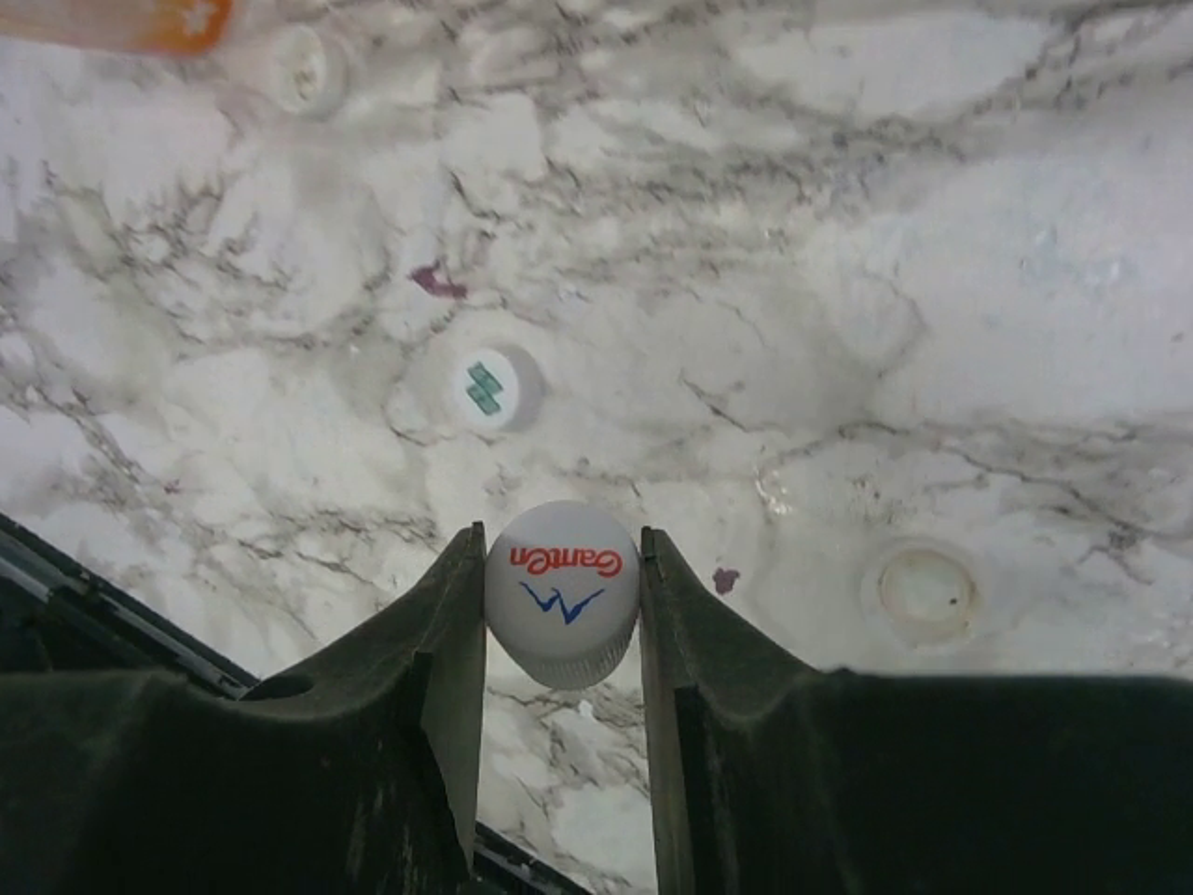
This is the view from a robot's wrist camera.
**Relative to the yellow bottle located at (x=71, y=28), is steering to the left a move away from or toward it?**
toward

**Which border of the frame, left or right, lies furthest from the yellow bottle located at (x=71, y=28)?**
right

**If a horizontal line swept up the image from its bottom edge, which would it touch first, the yellow bottle located at (x=71, y=28) or the white cap located at (x=494, y=381)?**
the white cap

